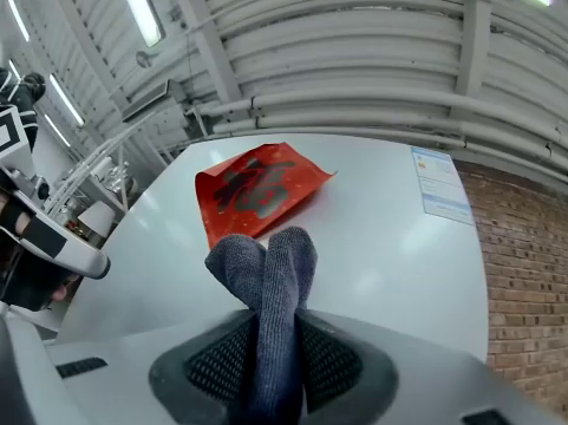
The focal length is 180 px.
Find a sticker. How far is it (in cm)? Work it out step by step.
Position in the image: (259, 190)
Endpoints: (201, 216), (316, 164)
Size in pixels = √((316 - 201)² + (216 - 164)²) = 126 px
Actual size ≈ 15.1 cm
Distance = focal length × actual size / size in pixels = 180 × 15.1 / 126 = 21.6 cm
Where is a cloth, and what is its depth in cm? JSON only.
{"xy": [269, 272], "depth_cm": 10.2}
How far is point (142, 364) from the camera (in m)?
0.127
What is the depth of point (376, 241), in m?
0.147
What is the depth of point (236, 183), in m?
0.219
